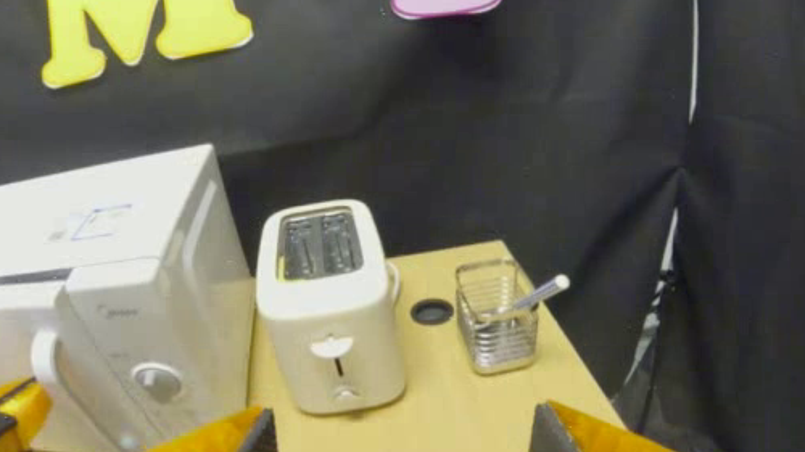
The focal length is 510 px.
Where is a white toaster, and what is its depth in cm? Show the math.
Location: (324, 274)
Opposite edges: (258, 313), (394, 301)
Size in pixels = √((394 - 258)² + (313 - 301)²) = 137 px
Real size ≈ 12.1 cm
Depth = focal length · real size / size in pixels = 510 · 12.1 / 137 = 45.0 cm
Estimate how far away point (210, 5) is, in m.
0.69
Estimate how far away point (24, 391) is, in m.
0.31
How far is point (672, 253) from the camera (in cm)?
96.6
